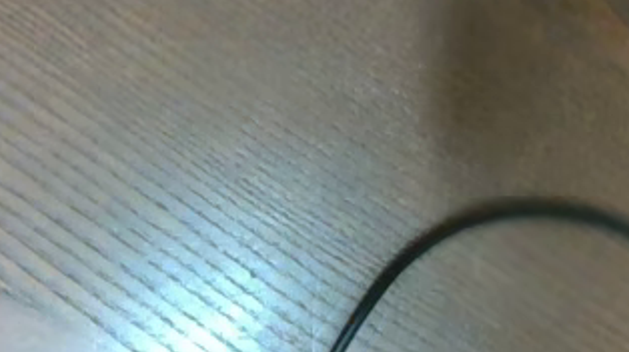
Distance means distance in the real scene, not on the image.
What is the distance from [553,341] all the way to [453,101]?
9.4 centimetres

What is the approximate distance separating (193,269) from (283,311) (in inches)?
1.36

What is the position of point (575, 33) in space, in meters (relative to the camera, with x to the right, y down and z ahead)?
(0.091, -0.050, 0.214)

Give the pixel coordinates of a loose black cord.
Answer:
(537, 211)

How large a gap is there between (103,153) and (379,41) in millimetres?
102

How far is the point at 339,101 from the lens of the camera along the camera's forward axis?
0.226 metres

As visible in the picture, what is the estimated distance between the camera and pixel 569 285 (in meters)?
0.221

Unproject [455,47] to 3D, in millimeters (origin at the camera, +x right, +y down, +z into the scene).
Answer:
(49, -45, 219)

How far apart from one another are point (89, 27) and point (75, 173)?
0.163ft

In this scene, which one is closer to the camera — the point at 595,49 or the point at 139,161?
the point at 595,49

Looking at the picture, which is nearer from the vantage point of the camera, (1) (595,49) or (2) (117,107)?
(1) (595,49)

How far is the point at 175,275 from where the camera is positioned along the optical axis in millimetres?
237

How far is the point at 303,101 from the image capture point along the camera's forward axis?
0.227m

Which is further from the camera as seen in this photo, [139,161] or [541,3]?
[139,161]

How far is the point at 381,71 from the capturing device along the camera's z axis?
0.732ft

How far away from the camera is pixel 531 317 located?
0.734 feet

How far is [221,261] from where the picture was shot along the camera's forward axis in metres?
0.235

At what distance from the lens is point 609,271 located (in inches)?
8.63
